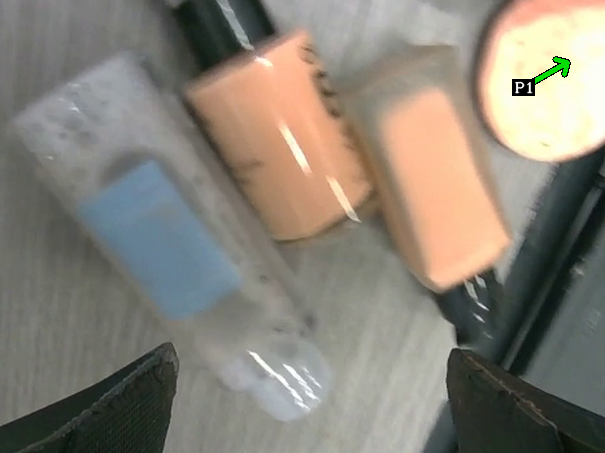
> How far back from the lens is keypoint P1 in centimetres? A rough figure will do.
About 16 centimetres from the camera.
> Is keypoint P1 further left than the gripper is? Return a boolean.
False
